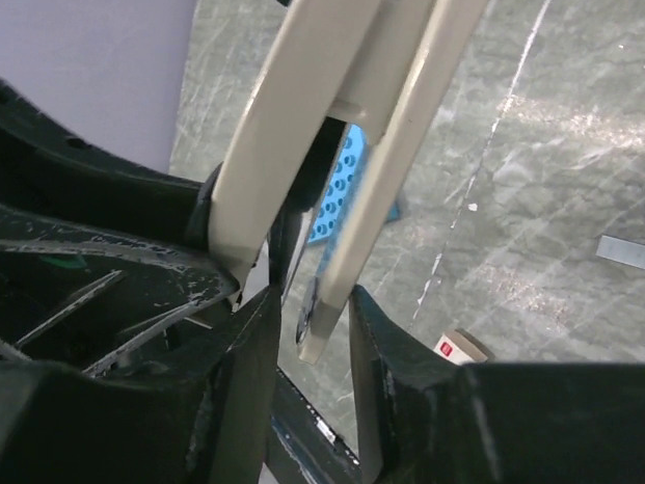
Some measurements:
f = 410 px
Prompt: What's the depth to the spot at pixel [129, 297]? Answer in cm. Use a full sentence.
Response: Relative to the camera, the spot at pixel [129, 297] sits at a depth of 13.5 centimetres.

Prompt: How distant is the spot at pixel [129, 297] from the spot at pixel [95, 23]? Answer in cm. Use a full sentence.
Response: The vector from the spot at pixel [95, 23] to the spot at pixel [129, 297] has a length of 58.4 centimetres.

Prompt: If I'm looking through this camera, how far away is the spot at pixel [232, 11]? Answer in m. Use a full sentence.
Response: The camera sees the spot at pixel [232, 11] at a depth of 0.511 metres.

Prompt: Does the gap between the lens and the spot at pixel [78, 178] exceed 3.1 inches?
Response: Yes.

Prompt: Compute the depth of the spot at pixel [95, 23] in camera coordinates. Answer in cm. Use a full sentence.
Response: In this image, the depth of the spot at pixel [95, 23] is roughly 55.8 centimetres.

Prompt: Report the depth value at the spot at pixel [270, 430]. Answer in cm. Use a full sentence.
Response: The spot at pixel [270, 430] lies at roughly 47.2 centimetres from the camera.

